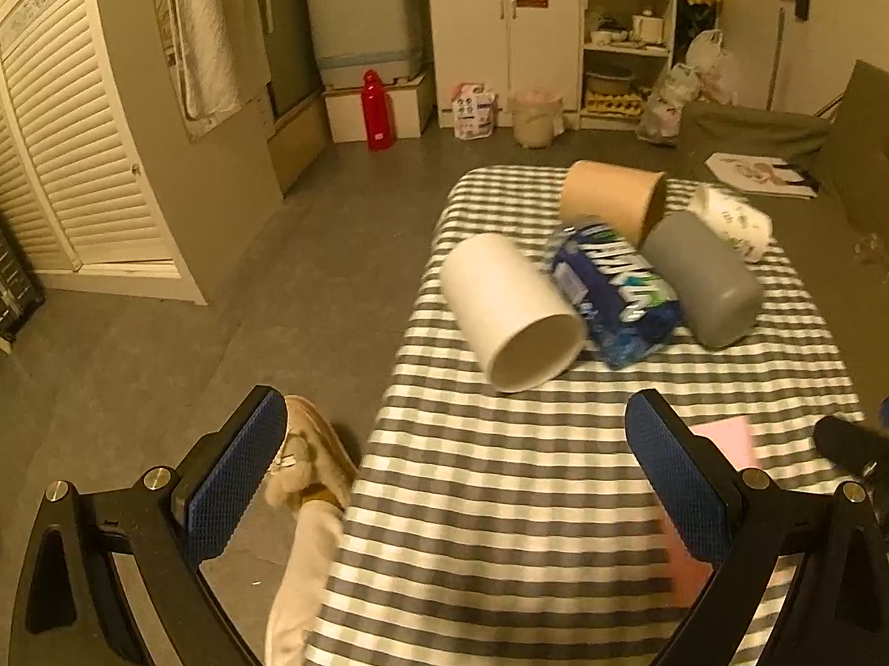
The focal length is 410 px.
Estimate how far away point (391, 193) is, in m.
1.539
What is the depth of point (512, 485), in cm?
22.1
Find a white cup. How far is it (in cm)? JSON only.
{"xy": [511, 311], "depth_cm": 24.1}
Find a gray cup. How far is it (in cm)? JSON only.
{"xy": [705, 277], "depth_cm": 26.7}
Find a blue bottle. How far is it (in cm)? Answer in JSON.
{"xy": [618, 298], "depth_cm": 25.1}
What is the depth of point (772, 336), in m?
0.276
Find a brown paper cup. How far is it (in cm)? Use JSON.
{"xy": [611, 199], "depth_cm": 34.0}
